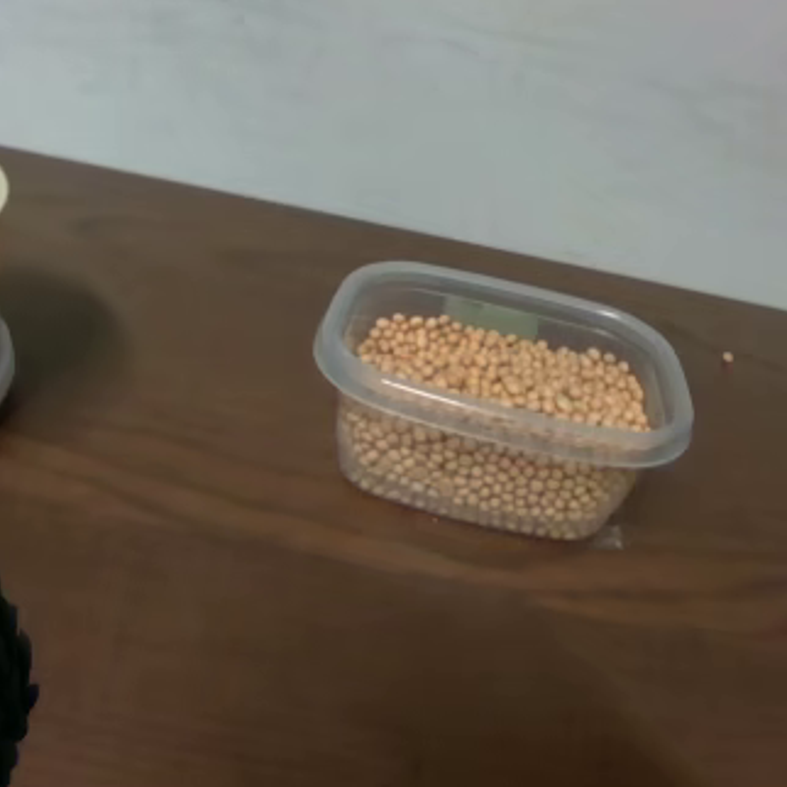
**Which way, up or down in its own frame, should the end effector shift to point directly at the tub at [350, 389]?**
down

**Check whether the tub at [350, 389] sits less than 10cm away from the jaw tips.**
no

